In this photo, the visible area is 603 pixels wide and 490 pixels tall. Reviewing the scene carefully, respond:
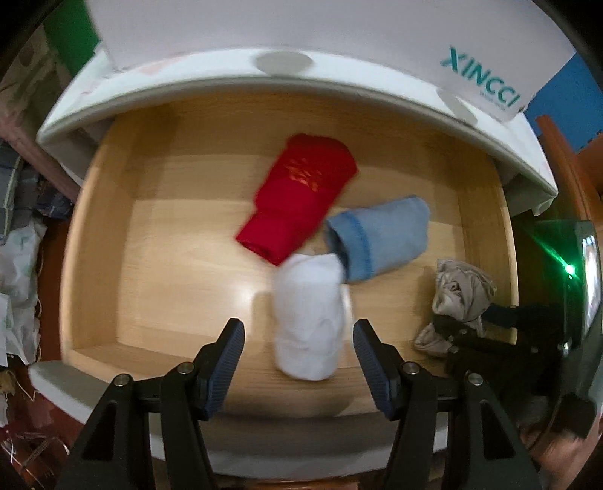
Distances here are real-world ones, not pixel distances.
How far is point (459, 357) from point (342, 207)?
170 millimetres

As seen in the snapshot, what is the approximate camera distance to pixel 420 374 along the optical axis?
70 mm

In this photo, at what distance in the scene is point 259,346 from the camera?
0.192m

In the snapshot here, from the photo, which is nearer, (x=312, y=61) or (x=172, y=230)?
(x=312, y=61)

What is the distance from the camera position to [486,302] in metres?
0.152

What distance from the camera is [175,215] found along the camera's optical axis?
0.205m

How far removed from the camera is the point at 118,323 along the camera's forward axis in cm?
17.8

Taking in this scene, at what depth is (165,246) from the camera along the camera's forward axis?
0.652 feet

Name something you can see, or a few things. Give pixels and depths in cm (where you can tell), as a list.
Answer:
- blue roll (381, 238): 17.2 cm
- white box lettered XINCCI (482, 79)
- white roll (307, 313): 15.0 cm
- open wooden drawer (181, 264): 19.8 cm
- red roll (302, 196): 17.4 cm

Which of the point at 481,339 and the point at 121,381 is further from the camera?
the point at 481,339

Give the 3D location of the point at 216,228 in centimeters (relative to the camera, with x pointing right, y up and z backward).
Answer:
(-7.7, 3.0, -20.7)

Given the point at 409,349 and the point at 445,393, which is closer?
the point at 445,393

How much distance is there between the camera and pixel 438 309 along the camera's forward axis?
166 millimetres

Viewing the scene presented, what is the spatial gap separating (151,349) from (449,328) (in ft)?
0.878

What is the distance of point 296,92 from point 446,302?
0.597 ft

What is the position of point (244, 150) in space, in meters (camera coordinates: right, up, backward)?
(-0.058, 0.118, -0.226)

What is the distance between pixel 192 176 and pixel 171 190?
2.6cm

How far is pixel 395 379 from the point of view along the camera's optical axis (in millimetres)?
69
